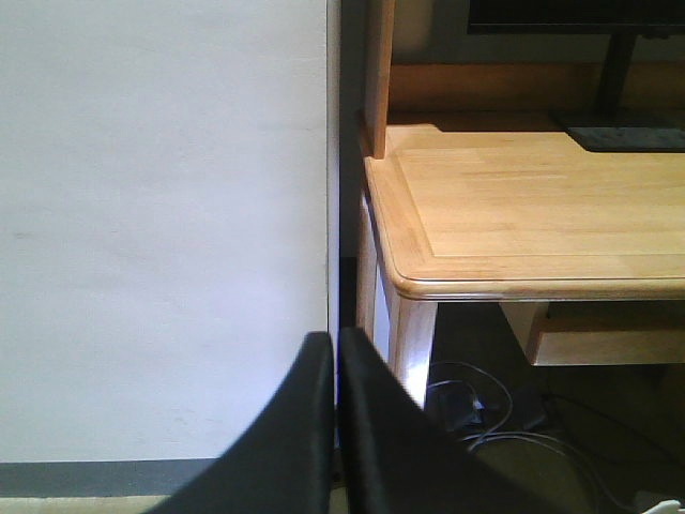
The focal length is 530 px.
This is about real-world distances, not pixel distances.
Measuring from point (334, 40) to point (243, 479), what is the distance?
0.65 m

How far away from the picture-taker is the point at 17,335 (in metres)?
0.86

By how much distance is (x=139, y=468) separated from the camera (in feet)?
3.34

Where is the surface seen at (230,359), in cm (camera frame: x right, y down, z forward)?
(-16.8, 21.0, 90.1)

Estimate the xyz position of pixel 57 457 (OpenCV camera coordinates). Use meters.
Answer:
(-0.506, 0.413, 0.994)

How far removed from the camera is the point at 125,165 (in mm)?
727

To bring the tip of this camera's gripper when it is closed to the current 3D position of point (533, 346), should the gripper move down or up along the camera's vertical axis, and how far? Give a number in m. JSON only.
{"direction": "down", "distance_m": 0.082}

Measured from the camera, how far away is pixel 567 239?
0.55 meters

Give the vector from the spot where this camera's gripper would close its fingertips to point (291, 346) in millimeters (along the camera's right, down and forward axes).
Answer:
(-65, 157, 772)

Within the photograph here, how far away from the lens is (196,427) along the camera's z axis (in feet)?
3.20

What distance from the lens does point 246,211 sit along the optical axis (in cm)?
76.7

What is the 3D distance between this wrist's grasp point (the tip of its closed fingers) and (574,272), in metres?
0.44

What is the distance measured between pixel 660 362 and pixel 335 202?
17.17 inches

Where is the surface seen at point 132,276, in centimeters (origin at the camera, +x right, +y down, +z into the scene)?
(-30.2, 6.4, 81.5)

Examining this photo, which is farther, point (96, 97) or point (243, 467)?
point (96, 97)

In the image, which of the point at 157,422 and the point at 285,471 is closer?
the point at 285,471

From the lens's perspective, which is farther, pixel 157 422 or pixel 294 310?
pixel 157 422

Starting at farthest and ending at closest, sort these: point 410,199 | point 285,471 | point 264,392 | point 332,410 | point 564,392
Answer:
point 564,392
point 264,392
point 410,199
point 332,410
point 285,471

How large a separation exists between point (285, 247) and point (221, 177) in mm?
144

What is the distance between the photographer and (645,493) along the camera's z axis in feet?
3.61

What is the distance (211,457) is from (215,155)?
1.996 ft

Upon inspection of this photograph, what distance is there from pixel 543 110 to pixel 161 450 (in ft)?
3.02

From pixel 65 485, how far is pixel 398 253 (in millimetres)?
902

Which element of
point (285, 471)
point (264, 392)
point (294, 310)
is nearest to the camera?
point (285, 471)

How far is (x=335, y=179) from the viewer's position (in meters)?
0.75

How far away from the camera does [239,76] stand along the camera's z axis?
671mm

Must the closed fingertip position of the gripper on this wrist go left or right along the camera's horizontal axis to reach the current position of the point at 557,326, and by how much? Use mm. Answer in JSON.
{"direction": "right", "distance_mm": 223}
